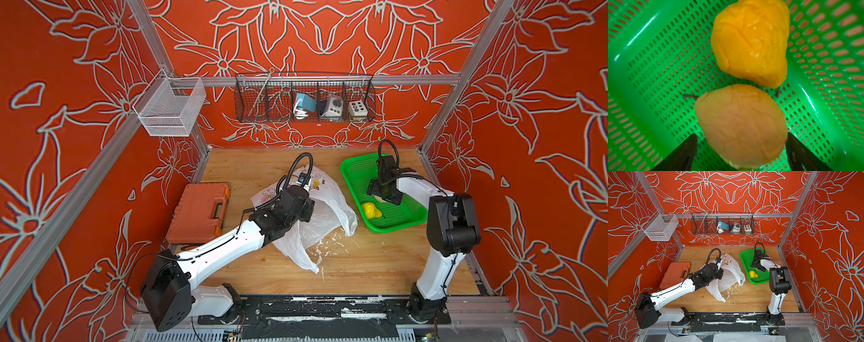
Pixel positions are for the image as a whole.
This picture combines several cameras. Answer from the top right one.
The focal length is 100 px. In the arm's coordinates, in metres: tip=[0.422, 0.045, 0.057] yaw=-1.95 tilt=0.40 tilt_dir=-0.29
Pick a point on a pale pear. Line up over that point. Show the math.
Pale pear: at (741, 118)
Spot straight below the gripper: (743, 118)
Gap right in the image ~ -0.001 m
Gap up in the image ~ 0.027 m
Image right, in the arm's axes = (cos(yaw), sin(yaw)) = (cos(-1.95), sin(-1.95)) = (-0.370, -0.929)
Image up, in the arm's axes = (-sin(yaw), cos(yaw)) = (0.929, -0.370)
Move = gap right * image right + gap up * image up = -0.001 * (-0.370, -0.929) + 0.027 * (0.929, -0.370) = (0.025, -0.009) m
Goal = tip + move = (0.422, 0.045) + (0.025, -0.009) = (0.447, 0.036) m
Distance to move = sqrt(0.025**2 + (-0.009)**2) = 0.027 m
Lined up already (within 0.02 m)? 0.027 >= 0.02, so no
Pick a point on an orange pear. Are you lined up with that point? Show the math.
Orange pear: at (751, 42)
Spot straight below the gripper: (743, 118)
Gap right in the image ~ 0.007 m
Gap up in the image ~ 0.082 m
Image right, in the arm's axes = (cos(yaw), sin(yaw)) = (cos(-1.95), sin(-1.95)) = (-0.370, -0.929)
Image up, in the arm's axes = (-sin(yaw), cos(yaw)) = (0.929, -0.370)
Move = gap right * image right + gap up * image up = 0.007 * (-0.370, -0.929) + 0.082 * (0.929, -0.370) = (0.074, -0.037) m
Goal = tip + move = (0.422, 0.045) + (0.074, -0.037) = (0.496, 0.008) m
Distance to move = sqrt(0.074**2 + (-0.037)**2) = 0.083 m
Lined up (within 0.02 m)? 0.083 >= 0.02, so no
